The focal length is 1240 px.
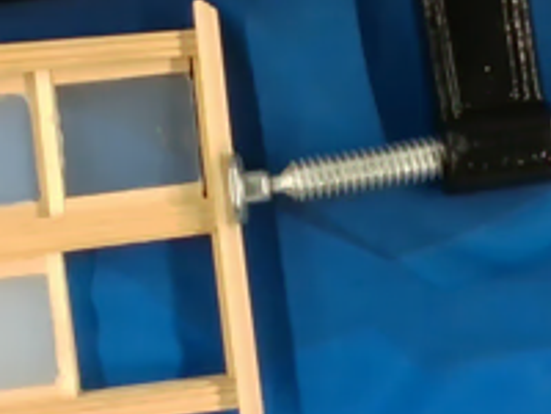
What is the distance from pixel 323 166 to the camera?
1.393ft

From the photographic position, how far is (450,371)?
450mm

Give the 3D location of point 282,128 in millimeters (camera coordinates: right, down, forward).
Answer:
(2, -28, 445)

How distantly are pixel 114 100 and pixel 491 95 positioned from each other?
0.433 feet

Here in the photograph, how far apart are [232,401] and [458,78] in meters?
0.137

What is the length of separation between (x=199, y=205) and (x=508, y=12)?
4.96 inches

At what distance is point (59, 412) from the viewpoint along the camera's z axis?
43.7cm

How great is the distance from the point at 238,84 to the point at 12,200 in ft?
0.297

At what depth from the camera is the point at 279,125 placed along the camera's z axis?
17.50 inches

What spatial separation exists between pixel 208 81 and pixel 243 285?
72 mm

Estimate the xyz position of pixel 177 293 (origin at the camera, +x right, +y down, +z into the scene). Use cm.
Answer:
(-3.5, 3.1, 44.6)

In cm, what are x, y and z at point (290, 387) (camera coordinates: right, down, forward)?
(0.5, 6.5, 44.8)

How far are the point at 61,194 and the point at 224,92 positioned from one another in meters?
0.068

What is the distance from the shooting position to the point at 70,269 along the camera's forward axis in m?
0.445

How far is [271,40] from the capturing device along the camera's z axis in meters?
0.445

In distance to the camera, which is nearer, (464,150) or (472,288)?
(464,150)

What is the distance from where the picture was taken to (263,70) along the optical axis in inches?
17.50

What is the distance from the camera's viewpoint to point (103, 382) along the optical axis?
0.447 metres

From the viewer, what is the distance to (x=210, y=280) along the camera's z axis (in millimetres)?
447
